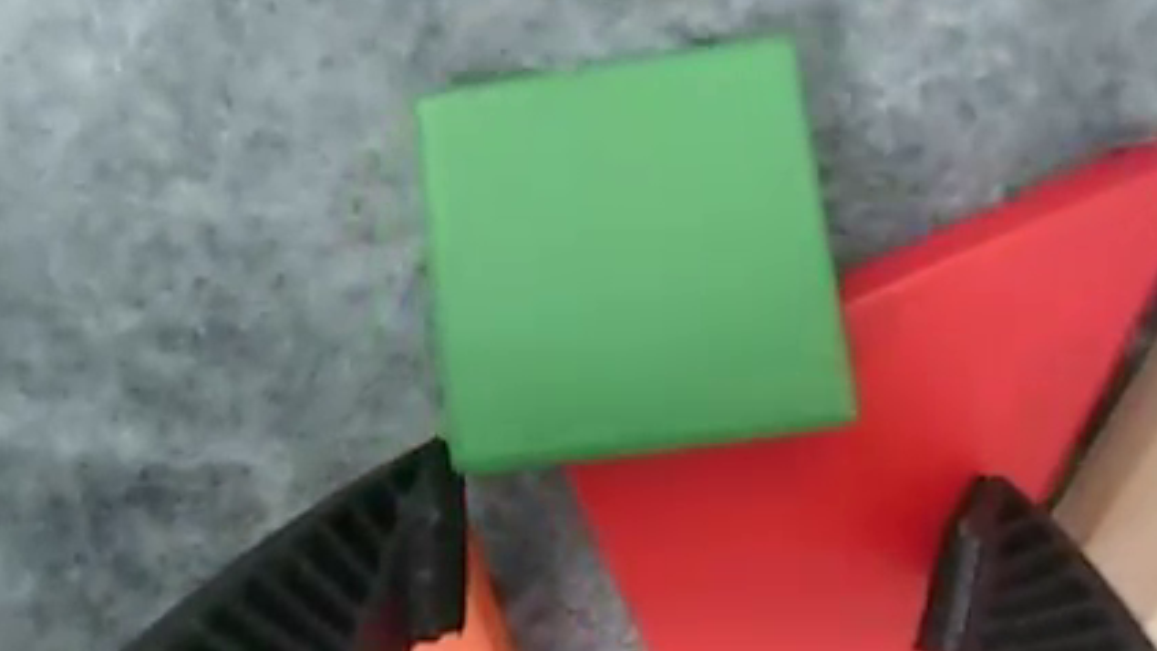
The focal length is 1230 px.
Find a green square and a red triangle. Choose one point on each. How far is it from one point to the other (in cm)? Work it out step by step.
Green square: at (633, 277), depth ≈ 10.8 cm
Red triangle: at (767, 562), depth ≈ 12.2 cm
Offset in the image plane ≈ 3.1 cm
Depth offset = 12.2 - 10.8 = 1.4 cm
Total distance = √(offset in the image plane² + depth offset²) = √(3.1² + 1.4²) = 3.4 cm
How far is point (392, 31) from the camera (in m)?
0.12
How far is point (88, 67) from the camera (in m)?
0.12
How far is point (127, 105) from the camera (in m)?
0.12
